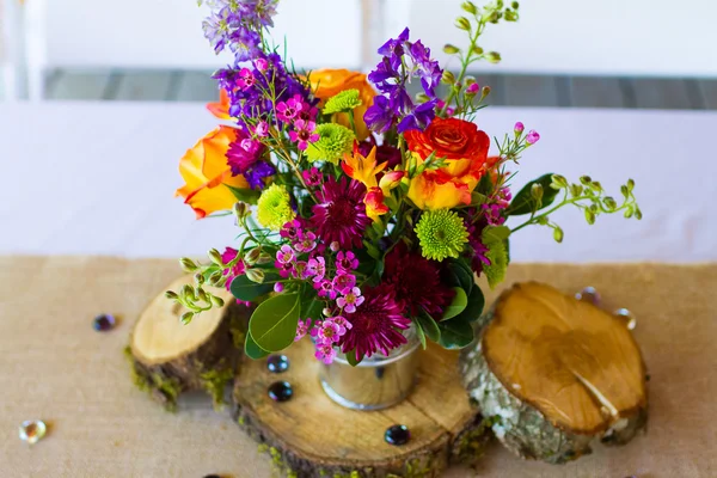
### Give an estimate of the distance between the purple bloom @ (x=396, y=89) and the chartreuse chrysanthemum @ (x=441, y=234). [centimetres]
9.7 centimetres.

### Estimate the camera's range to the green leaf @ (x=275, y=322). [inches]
28.5 inches.

